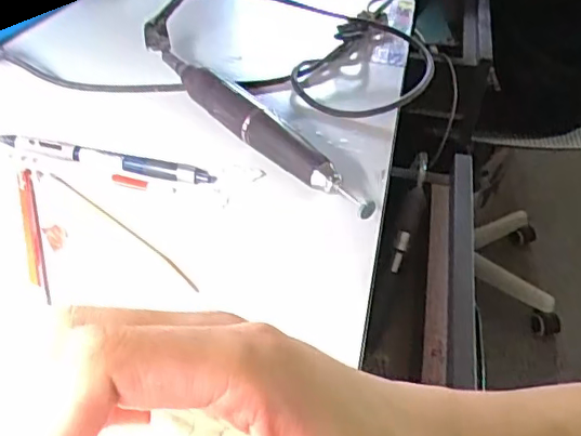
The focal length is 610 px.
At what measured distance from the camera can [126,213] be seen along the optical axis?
347mm

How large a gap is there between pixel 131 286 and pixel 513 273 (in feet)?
4.551

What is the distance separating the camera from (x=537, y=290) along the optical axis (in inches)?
57.88

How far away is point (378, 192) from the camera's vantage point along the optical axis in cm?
36.7

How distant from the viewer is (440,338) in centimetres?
43.0

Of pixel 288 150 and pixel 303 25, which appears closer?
pixel 288 150

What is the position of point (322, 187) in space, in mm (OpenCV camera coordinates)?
(19, -17, 351)

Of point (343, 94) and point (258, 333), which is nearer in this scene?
point (258, 333)

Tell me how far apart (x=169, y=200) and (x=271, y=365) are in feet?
0.720

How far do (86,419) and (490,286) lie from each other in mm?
1482

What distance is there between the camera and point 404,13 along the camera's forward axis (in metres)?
0.617

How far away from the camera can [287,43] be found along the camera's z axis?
68.9cm

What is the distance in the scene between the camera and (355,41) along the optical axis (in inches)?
20.85

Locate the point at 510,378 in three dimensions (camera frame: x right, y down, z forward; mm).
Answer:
(562, 410, 1561)

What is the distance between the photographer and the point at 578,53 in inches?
42.97

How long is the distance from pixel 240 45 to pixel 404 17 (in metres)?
0.225

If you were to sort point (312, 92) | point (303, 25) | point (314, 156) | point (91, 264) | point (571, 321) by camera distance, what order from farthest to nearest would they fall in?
point (571, 321) → point (303, 25) → point (312, 92) → point (314, 156) → point (91, 264)

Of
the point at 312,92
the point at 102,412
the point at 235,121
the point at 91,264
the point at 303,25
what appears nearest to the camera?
the point at 102,412

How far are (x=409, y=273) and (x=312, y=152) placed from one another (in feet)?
0.664

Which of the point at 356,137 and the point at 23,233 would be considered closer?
the point at 23,233

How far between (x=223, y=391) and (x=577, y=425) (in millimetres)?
161

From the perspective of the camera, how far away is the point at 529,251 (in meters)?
1.616

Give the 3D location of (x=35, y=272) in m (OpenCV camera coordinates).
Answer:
(-0.129, 0.027, 0.308)
